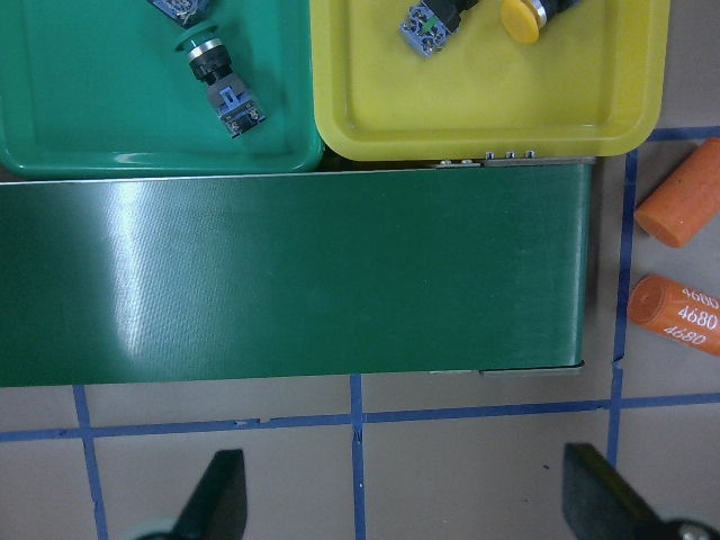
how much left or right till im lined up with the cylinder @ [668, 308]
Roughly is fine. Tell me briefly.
Something like 239 mm to the right.
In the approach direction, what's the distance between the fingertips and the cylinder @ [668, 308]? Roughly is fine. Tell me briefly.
270 mm in the pointing direction.
